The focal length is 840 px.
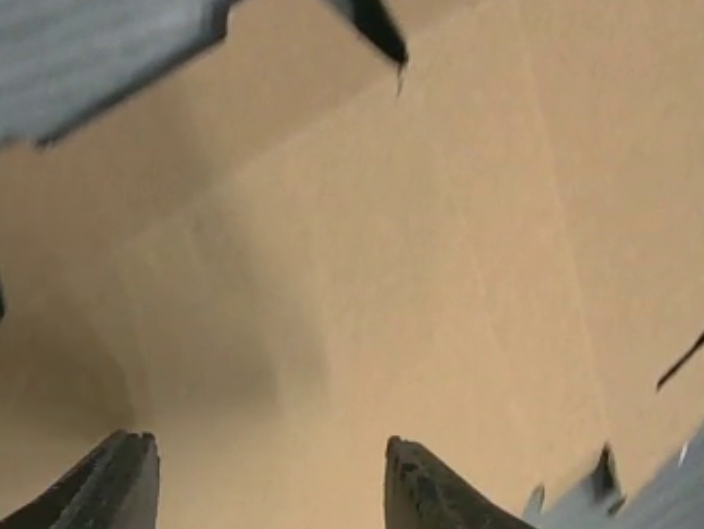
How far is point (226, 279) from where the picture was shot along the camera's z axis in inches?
5.90

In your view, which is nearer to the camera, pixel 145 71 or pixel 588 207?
pixel 145 71

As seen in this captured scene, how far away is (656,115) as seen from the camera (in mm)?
198

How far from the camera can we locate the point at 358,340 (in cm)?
17.0

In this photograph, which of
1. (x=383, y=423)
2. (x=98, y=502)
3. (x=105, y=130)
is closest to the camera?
(x=98, y=502)

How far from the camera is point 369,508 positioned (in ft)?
0.64

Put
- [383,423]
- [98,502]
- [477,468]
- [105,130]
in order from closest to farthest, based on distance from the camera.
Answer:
[98,502] < [105,130] < [383,423] < [477,468]

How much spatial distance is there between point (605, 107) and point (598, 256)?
35 mm

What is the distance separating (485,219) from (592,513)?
0.14 m

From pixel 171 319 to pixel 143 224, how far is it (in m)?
0.02

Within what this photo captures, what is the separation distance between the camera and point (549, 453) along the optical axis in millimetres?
219

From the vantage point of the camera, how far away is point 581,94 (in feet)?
0.59

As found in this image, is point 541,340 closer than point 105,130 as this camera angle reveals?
No

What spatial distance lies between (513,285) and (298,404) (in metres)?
0.06

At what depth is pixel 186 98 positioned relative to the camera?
141 mm

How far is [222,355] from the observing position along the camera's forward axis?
156 millimetres

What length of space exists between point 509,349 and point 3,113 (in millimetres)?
119

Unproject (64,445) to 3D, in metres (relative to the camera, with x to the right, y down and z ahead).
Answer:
(-0.053, 0.033, 0.147)

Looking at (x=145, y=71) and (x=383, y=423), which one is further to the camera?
(x=383, y=423)

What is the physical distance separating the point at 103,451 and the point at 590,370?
132 millimetres

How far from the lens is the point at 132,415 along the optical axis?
6.00 inches

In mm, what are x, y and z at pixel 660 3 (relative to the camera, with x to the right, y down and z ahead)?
(65, -54, 188)

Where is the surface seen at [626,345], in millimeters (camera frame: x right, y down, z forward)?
(70, 21, 220)
